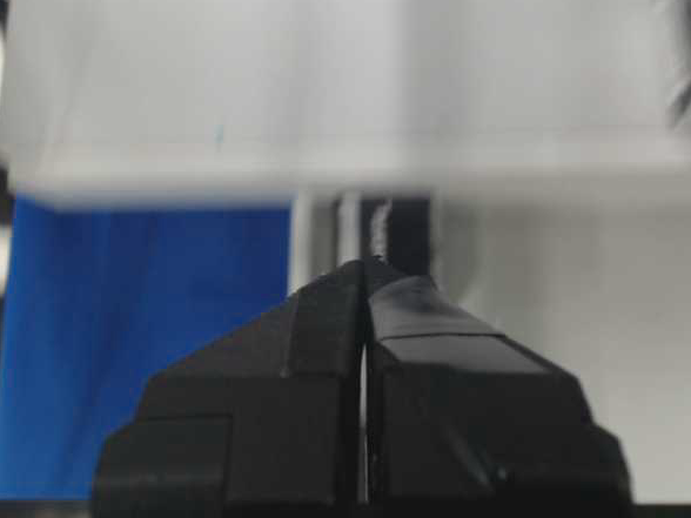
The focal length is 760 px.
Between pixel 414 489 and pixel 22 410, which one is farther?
pixel 22 410

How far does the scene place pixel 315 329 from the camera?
0.355 ft

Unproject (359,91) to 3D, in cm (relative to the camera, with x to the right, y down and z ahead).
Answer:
(0.6, -7.4, 33.7)

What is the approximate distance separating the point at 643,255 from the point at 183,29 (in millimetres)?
246

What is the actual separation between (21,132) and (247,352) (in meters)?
0.318

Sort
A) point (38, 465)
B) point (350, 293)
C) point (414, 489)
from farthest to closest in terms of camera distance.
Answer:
point (38, 465) > point (350, 293) > point (414, 489)

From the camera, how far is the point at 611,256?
0.376 m

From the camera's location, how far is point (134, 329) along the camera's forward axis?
421mm

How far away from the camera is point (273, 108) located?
34.3 centimetres

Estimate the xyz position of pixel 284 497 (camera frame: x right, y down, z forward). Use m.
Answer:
(-0.006, 0.024, 0.077)

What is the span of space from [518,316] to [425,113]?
116 mm

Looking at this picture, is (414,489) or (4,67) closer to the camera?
(414,489)

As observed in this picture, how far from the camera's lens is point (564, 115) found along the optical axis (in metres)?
0.316

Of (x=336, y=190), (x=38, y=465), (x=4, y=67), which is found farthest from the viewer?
(x=38, y=465)

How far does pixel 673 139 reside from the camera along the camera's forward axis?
12.03 inches

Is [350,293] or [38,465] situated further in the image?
[38,465]

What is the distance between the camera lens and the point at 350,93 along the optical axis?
33.7 centimetres

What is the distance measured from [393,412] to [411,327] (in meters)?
0.019

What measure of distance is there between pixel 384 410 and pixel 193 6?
313 mm

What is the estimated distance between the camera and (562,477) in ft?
0.256

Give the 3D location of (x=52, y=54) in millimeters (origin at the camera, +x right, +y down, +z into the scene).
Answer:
(-145, -101, 377)

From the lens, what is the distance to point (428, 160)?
1.062ft
